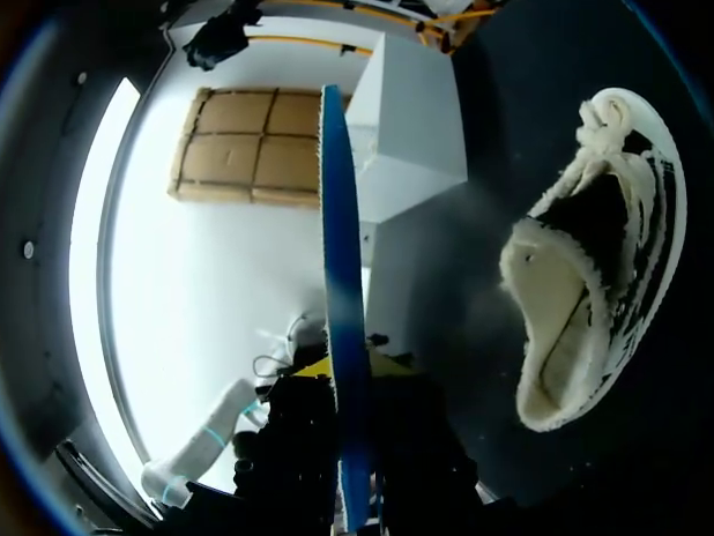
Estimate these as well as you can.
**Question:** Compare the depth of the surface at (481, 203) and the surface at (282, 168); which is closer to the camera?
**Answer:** The surface at (481, 203)

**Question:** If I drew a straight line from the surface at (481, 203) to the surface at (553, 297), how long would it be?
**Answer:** 0.19 meters

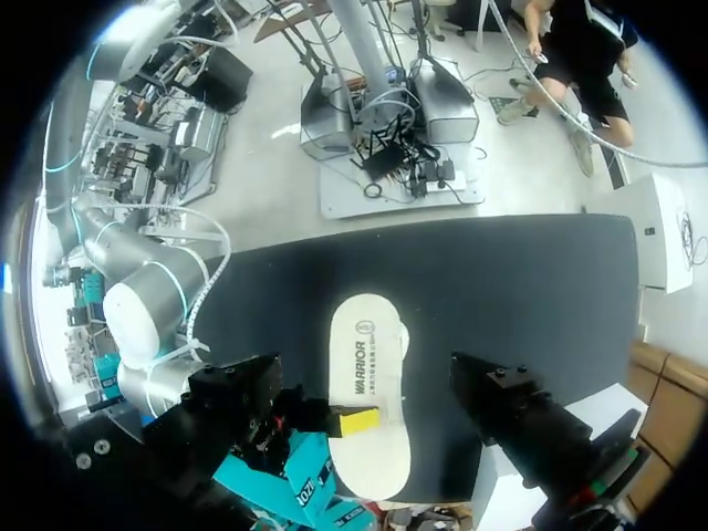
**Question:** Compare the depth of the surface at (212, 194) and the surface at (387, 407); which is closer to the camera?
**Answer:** The surface at (387, 407)

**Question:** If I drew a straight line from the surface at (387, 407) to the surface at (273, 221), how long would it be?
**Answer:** 1.28 meters

